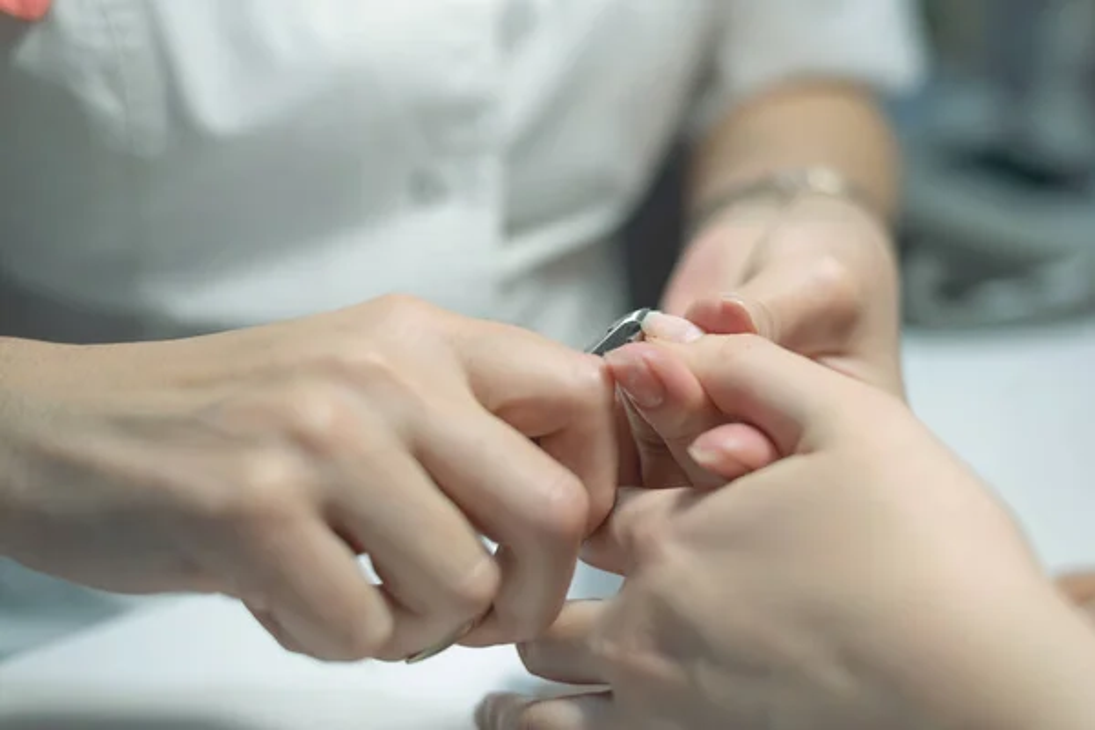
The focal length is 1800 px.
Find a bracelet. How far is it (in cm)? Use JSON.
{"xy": [785, 192], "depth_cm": 62.8}
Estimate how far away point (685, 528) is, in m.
0.441
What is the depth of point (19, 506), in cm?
43.3
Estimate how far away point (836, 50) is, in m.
0.689
